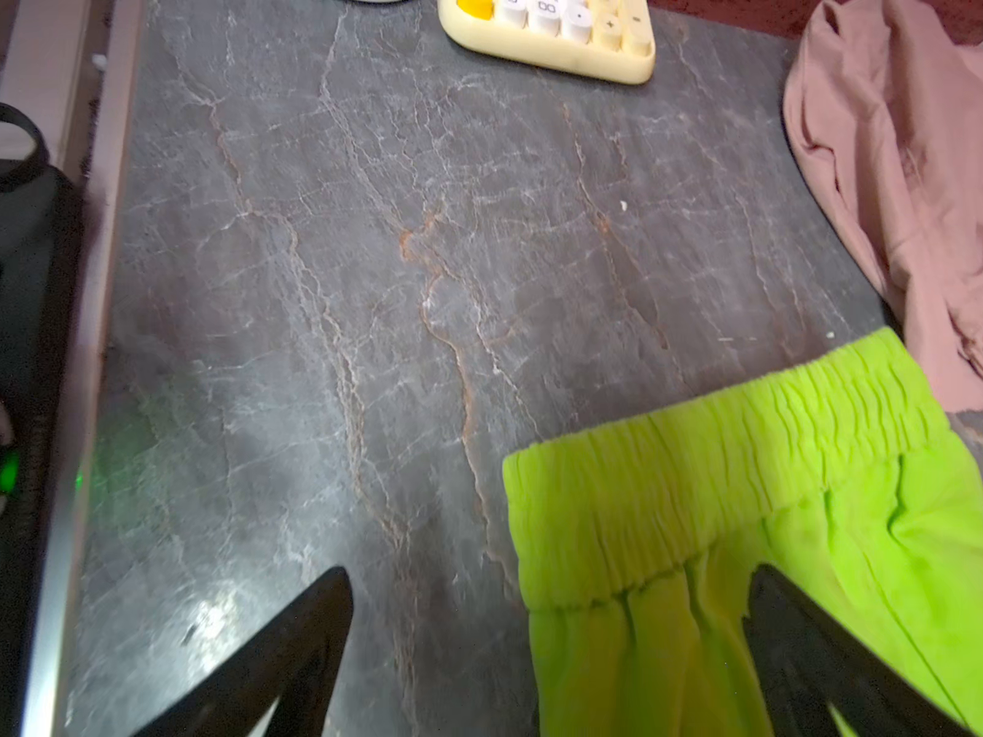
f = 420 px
Question: Estimate the left/right move needed to align the gripper with the waistband.
Answer: From here, 6.9 cm right.

Question: How far away does the waistband sit from the point where this was shot?
Answer: About 15.2 cm from the camera.

